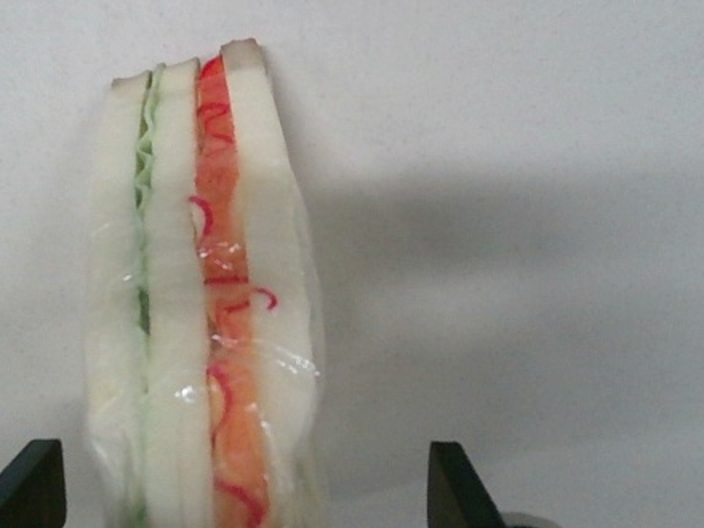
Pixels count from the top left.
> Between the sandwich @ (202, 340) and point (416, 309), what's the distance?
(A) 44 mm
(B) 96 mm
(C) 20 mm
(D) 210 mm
(B) 96 mm
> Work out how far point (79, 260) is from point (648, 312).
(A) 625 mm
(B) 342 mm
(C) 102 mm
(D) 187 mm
(D) 187 mm
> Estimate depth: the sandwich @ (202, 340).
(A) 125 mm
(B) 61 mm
(A) 125 mm
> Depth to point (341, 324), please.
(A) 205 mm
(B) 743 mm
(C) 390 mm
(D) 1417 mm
(A) 205 mm
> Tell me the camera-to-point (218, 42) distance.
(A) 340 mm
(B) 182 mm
(B) 182 mm
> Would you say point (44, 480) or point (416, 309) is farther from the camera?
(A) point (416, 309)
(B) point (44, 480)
(A) point (416, 309)
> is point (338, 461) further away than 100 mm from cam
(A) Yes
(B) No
(A) Yes
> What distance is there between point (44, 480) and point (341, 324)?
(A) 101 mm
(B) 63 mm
(A) 101 mm
